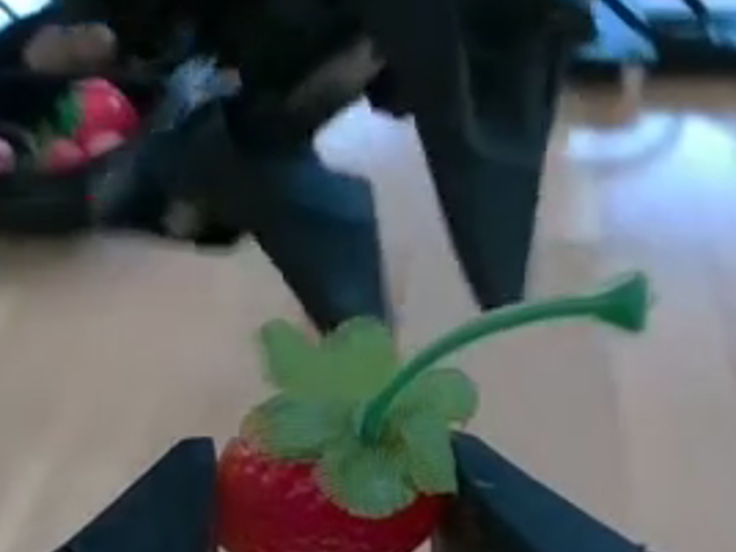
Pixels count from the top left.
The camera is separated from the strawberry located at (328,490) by 3.6 inches.
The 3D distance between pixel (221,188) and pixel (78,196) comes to 9.0 inches.
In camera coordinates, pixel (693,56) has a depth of 23.2 inches.
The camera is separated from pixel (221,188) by 9.3 inches.
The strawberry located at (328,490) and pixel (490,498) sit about 0.7 inches from each other.
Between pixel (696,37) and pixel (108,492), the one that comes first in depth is pixel (108,492).
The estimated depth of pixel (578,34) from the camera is 8.1 inches.
